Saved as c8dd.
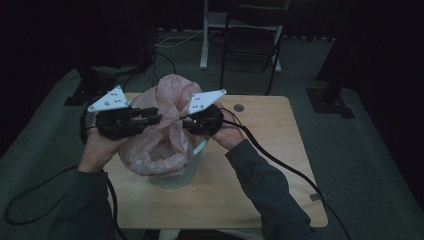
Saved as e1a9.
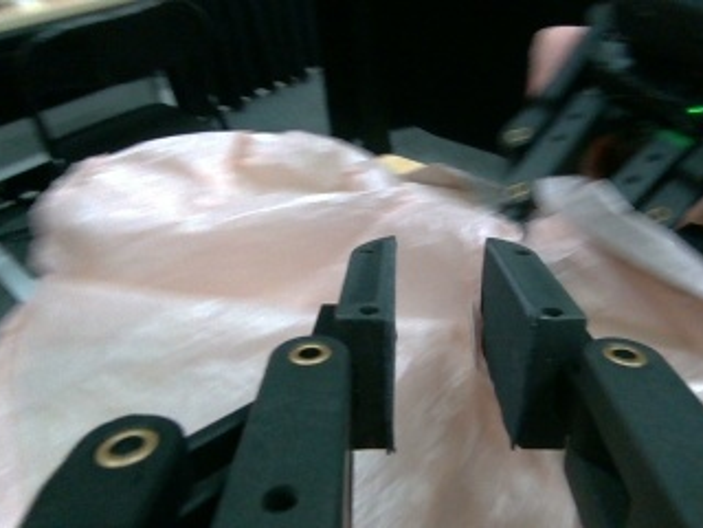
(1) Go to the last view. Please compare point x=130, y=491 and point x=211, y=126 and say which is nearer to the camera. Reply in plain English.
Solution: Point x=130, y=491, by the look of it.
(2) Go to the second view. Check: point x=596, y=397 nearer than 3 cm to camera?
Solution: No.
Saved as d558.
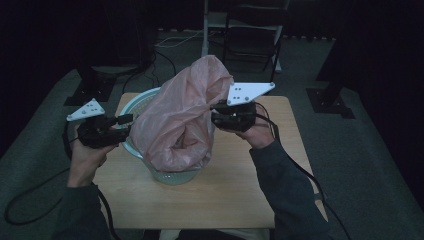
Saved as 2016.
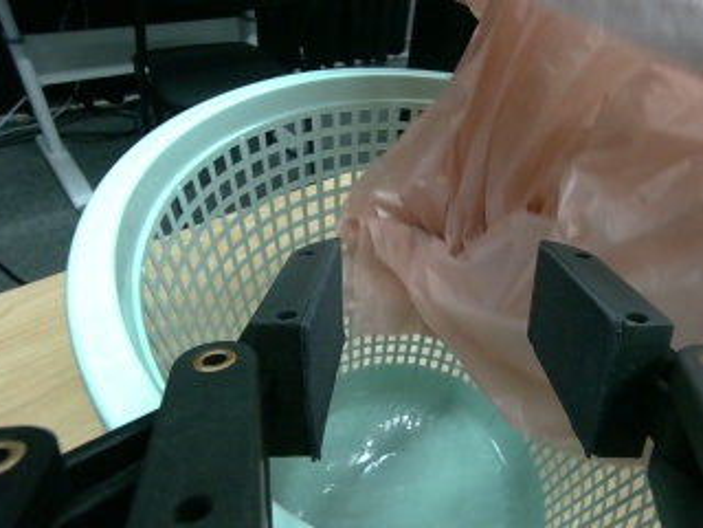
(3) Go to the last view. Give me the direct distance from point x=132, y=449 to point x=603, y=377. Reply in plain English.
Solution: Roughly 7.1 cm.
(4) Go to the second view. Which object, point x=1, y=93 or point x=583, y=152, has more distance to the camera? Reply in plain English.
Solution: That's point x=1, y=93.
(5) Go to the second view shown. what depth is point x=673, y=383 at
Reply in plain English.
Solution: I'd say 6.1 cm.
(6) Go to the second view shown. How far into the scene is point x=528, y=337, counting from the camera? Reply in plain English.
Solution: Roughly 7.4 cm from the viewpoint.
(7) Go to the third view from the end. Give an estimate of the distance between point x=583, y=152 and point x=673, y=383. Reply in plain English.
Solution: It comes to 13.6 cm.
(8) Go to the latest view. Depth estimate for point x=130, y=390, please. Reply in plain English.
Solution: I'd say 10.6 cm.
